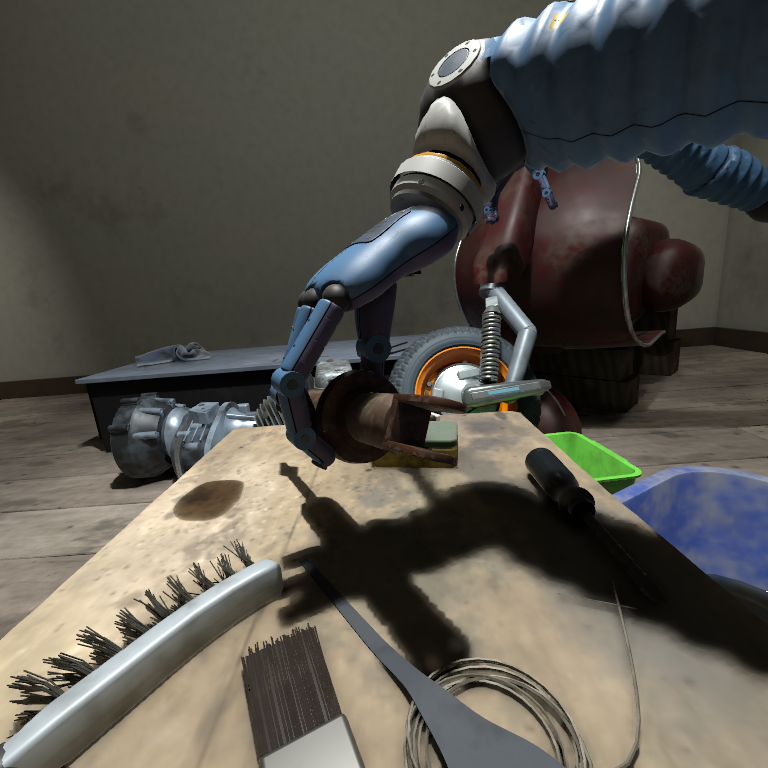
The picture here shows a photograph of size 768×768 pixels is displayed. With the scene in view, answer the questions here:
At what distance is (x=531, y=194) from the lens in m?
1.008

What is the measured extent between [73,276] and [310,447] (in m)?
2.546

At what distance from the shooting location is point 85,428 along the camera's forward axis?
1522mm

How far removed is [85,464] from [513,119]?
1387 millimetres

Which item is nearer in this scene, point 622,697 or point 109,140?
point 622,697

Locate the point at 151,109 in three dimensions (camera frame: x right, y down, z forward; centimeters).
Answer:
(-114.3, -135.0, 191.1)

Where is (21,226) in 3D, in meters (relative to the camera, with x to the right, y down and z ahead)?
(-1.896, -0.824, 2.032)

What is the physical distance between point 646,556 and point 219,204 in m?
2.282

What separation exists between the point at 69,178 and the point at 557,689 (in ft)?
8.977

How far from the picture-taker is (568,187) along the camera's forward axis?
100.8 centimetres

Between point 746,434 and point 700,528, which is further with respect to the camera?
point 746,434

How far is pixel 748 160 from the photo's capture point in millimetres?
730

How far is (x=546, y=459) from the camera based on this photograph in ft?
1.166

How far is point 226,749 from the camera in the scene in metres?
0.169

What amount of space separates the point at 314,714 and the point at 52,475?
1292mm

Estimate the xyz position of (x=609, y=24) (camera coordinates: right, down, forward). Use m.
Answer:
(0.106, -0.169, 0.183)

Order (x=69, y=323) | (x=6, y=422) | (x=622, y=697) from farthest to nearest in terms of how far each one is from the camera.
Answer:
(x=69, y=323)
(x=6, y=422)
(x=622, y=697)

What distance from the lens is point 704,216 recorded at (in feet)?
6.669

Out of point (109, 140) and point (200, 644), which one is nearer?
point (200, 644)

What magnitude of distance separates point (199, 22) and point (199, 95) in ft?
0.992

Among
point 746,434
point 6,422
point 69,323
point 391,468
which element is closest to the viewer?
point 391,468

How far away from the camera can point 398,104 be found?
1.910 m

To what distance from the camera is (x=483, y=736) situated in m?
0.161
